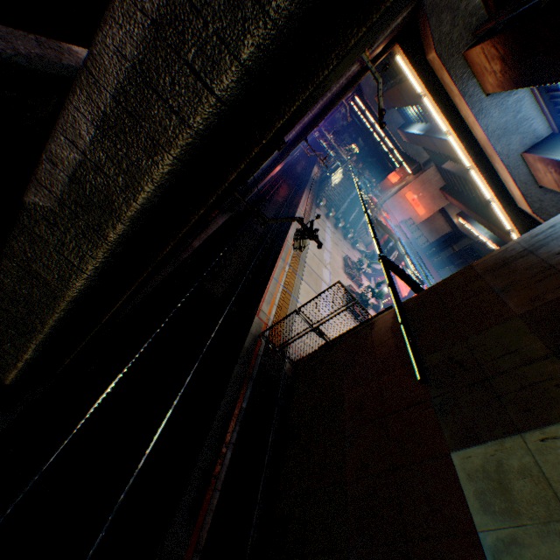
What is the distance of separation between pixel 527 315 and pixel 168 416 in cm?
1117

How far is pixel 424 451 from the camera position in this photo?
7.07 m

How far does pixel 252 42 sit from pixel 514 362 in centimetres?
871

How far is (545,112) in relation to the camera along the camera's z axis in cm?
1227

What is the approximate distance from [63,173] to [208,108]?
82.1 inches

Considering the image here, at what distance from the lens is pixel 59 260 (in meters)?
4.16

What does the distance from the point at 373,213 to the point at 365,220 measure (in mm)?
1783

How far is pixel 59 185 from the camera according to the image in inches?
139

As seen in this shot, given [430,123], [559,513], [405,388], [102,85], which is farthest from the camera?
[430,123]

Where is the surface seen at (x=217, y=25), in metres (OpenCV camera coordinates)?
(-0.56, -2.27, 2.50)

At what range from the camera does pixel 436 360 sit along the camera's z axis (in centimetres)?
870

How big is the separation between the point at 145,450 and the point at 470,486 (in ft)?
27.9

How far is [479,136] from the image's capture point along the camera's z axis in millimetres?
13930

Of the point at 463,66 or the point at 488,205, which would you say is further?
the point at 488,205

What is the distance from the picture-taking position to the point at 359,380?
34.2 ft

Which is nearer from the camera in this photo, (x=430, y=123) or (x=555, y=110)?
(x=555, y=110)

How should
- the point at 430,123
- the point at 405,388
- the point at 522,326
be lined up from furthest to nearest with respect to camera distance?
1. the point at 430,123
2. the point at 405,388
3. the point at 522,326

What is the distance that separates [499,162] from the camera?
13.9 meters

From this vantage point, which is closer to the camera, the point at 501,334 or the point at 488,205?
the point at 501,334

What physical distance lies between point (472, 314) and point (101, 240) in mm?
10118

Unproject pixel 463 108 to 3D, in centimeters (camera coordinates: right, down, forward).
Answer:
(875, -820, 1336)

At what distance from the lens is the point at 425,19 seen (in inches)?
464

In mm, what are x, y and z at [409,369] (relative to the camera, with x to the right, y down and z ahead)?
(4242, 2928, 9141)
